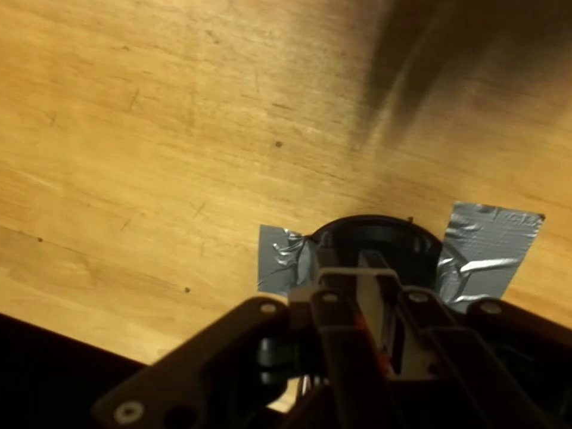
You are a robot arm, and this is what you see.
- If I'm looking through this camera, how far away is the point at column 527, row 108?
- 220 millimeters
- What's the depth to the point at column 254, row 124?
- 258 millimeters
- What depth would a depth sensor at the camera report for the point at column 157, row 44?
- 238 millimeters
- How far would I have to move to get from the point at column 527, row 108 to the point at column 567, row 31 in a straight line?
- 37 millimeters
